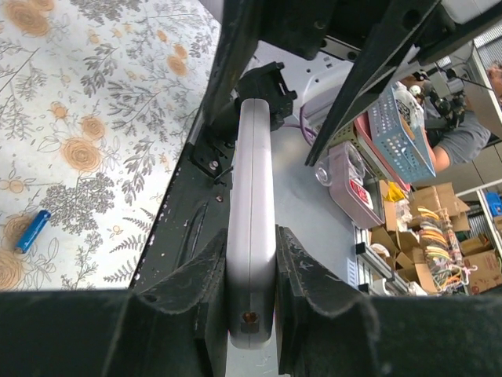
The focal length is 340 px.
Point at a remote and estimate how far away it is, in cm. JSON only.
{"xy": [251, 212], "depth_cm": 12.1}
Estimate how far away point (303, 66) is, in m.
0.477
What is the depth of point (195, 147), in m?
0.511
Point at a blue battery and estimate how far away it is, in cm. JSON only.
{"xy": [33, 231], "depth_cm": 30.0}
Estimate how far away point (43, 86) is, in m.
0.368
